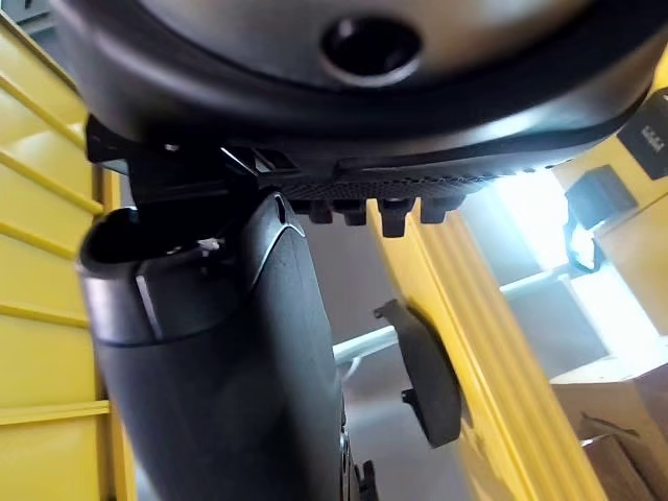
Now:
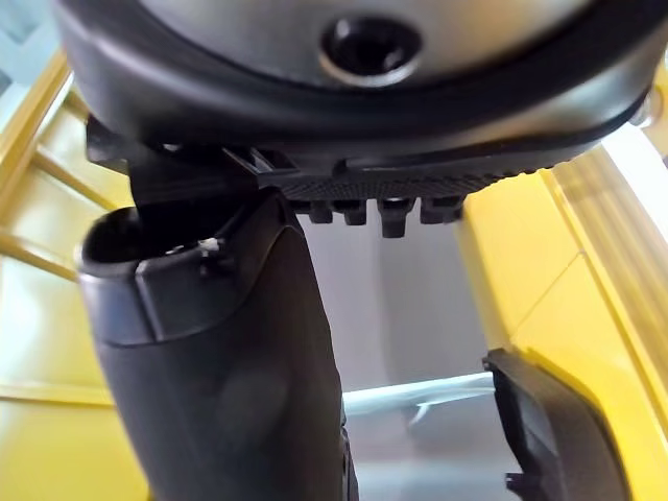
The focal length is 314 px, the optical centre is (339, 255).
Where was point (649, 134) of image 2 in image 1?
hidden
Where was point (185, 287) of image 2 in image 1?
on the gripper
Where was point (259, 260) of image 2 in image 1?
on the gripper
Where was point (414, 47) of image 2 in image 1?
on the gripper
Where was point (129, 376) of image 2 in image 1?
on the gripper
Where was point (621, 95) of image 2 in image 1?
on the gripper
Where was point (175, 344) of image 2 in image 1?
on the gripper
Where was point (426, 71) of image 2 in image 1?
on the gripper
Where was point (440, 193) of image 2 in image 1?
on the gripper
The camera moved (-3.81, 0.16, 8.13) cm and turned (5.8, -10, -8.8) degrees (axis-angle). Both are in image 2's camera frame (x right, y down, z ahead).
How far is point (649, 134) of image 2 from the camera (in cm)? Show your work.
Same point in image 1: hidden, so can't triangulate
Estimated depth ~ 18.7 cm
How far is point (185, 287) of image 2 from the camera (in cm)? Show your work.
Same point in image 1: it moves with the camera, so can't triangulate
Estimated depth ~ 5.3 cm
